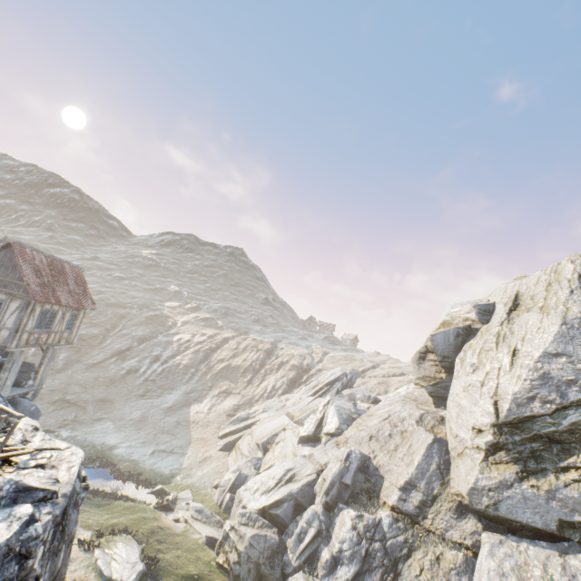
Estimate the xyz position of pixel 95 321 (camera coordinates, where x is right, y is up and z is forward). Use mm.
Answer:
(-32929, -5296, 49125)

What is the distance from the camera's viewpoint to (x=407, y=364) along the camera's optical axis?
203 feet

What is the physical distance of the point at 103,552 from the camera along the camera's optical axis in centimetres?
1434

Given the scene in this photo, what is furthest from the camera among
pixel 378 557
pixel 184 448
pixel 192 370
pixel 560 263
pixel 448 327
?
pixel 192 370

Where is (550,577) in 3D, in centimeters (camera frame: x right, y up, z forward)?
(976, -1078, 1090)

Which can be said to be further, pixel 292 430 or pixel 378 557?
pixel 292 430

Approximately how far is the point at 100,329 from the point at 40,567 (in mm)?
50146

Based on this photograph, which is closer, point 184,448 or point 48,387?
point 184,448

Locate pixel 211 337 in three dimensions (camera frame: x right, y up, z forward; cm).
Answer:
(-1576, -938, 5831)

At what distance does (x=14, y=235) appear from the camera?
72875 mm

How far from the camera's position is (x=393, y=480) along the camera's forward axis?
18062 mm

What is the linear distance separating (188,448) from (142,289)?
52.0m

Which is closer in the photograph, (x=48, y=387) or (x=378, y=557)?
(x=378, y=557)

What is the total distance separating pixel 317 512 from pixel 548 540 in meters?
11.3

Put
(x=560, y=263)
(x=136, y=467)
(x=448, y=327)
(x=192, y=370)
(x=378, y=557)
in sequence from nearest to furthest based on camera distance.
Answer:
(x=378, y=557), (x=560, y=263), (x=448, y=327), (x=136, y=467), (x=192, y=370)

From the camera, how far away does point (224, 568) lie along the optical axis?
16172 mm

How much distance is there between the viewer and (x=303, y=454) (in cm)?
2478

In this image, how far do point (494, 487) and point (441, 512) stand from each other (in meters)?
3.79

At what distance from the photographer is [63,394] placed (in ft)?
107

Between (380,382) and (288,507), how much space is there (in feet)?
97.2

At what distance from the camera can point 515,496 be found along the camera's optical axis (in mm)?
12961

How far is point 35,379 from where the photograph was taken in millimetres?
20734

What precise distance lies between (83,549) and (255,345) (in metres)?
42.8
